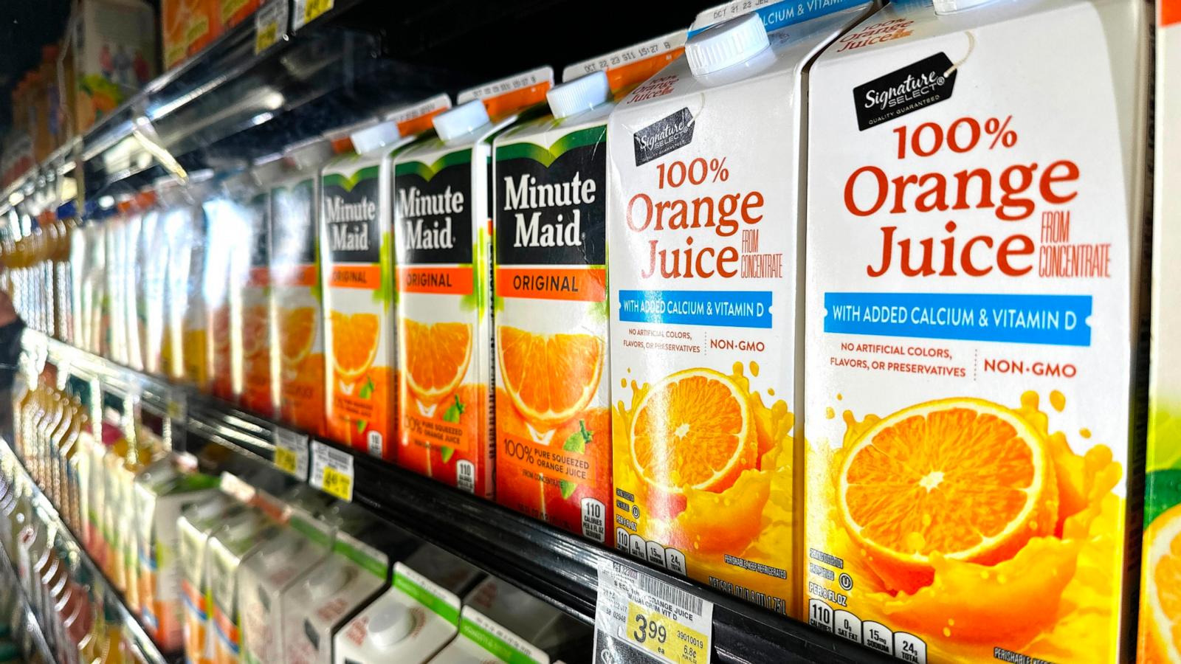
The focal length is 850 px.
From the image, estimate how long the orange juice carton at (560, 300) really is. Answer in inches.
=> about 9.1 inches
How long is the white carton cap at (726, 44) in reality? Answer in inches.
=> about 1.3 inches
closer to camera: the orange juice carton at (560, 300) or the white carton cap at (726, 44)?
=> the white carton cap
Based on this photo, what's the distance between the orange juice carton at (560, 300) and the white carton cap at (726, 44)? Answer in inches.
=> about 6.0 inches
